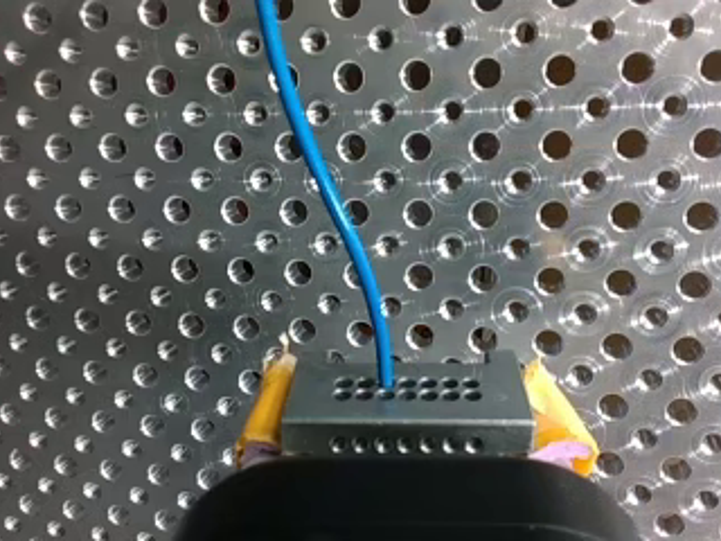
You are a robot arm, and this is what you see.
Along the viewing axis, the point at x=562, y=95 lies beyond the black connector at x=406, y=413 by 7.9 cm.
